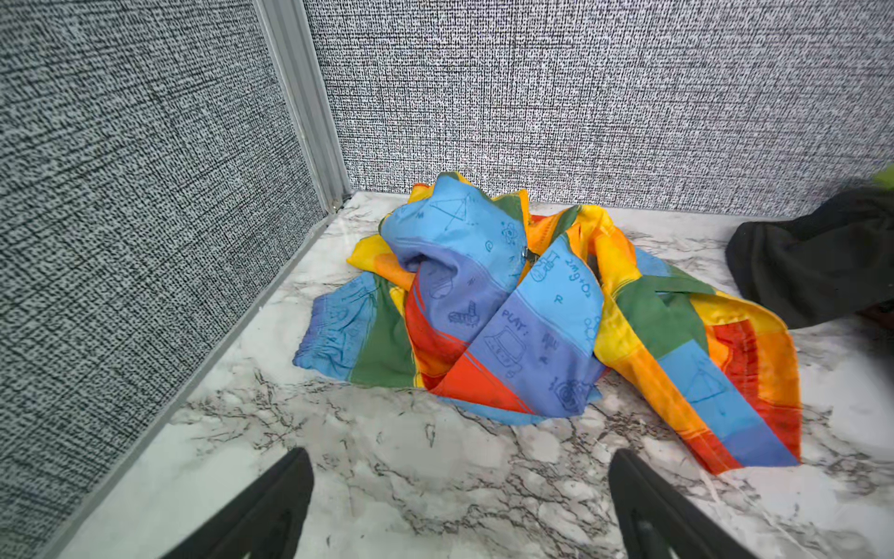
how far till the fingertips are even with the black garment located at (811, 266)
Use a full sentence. Along where the gripper points, the separation between its tips and the black garment located at (811, 266) is 19.7 cm.
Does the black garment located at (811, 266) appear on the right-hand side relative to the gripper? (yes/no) Yes.
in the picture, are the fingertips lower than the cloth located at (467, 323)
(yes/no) Yes.
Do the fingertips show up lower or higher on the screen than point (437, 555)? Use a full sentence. In the 2D image, the fingertips appear higher than point (437, 555).
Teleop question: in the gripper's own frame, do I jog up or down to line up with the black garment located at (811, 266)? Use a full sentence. In the gripper's frame, pointing straight at the black garment located at (811, 266) requires the gripper to move down.
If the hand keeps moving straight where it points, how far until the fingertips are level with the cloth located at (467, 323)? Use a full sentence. Only counting the approach direction, the cloth located at (467, 323) is forward of the fingertip plane by 11.7 cm.
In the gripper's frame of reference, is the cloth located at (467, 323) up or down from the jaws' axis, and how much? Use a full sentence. The gripper's vertical error to the cloth located at (467, 323), expressed in its own frame, is 2.8 cm down.
